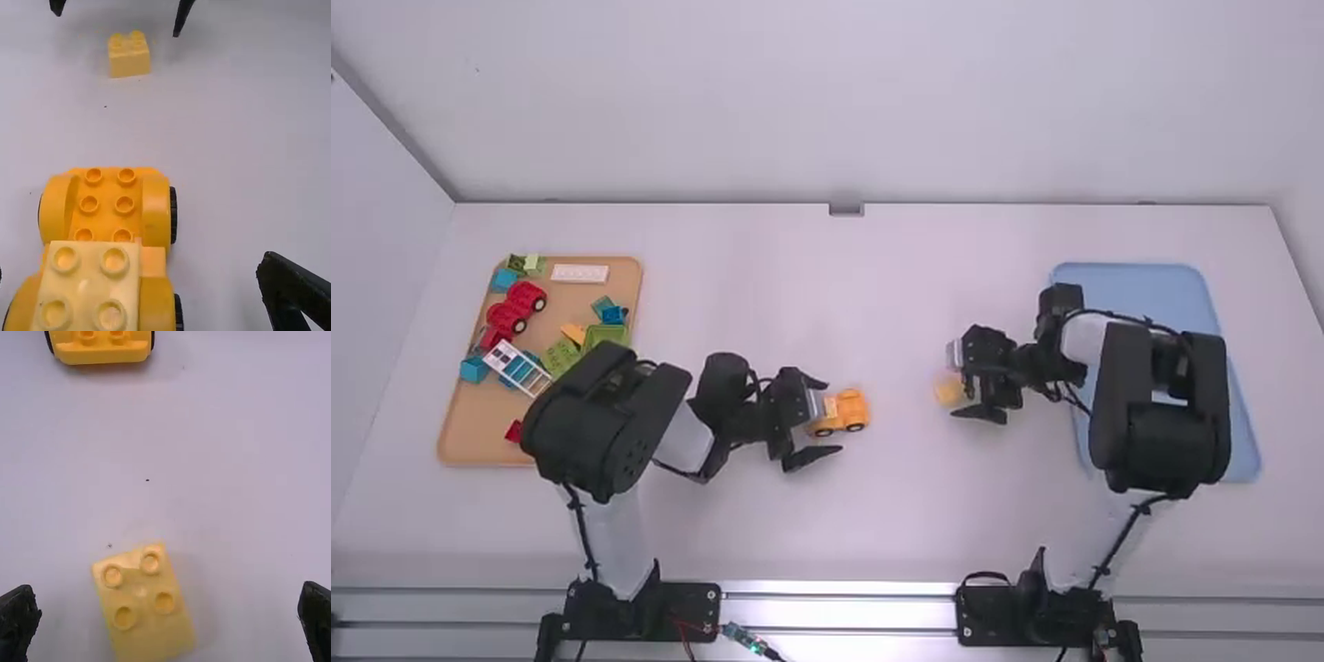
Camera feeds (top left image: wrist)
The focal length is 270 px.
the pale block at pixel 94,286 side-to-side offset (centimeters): 1.0 left
